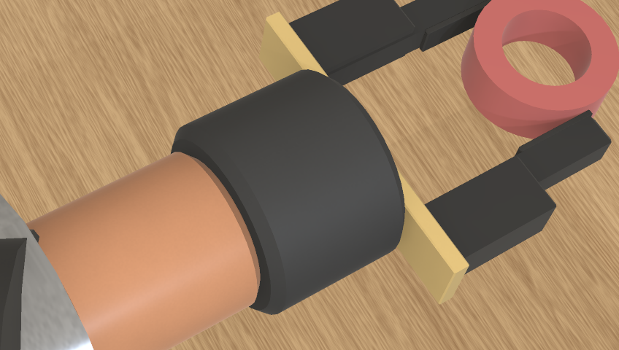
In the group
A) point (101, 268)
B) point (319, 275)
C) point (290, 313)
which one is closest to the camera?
point (101, 268)

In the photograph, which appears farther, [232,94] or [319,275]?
[232,94]

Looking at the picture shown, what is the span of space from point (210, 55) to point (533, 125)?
1251mm

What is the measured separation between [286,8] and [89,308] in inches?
53.84

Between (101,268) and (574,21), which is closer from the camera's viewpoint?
(101,268)

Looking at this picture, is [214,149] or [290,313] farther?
[290,313]

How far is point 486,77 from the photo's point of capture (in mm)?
481

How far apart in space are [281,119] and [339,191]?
0.028 meters

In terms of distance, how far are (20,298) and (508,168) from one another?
6.64 inches

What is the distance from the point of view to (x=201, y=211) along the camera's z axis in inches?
16.49

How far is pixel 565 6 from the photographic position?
1.637 feet

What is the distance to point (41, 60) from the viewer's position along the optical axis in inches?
67.25

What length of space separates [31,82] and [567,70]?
2.119ft

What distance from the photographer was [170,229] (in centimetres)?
41.5

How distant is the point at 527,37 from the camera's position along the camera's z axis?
511 mm

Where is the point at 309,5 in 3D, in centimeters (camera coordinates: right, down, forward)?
(0.0, -21.0, 175.0)

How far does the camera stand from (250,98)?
44.6cm

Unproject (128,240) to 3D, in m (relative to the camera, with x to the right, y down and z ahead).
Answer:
(-0.052, 0.019, 0.411)

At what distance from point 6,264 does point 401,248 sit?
0.142 metres

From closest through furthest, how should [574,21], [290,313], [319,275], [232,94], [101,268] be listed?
[101,268] < [319,275] < [574,21] < [290,313] < [232,94]

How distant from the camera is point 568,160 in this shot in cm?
47.1

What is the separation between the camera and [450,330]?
5.087 ft

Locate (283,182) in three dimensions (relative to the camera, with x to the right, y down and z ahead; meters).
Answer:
(-0.008, 0.002, 0.422)
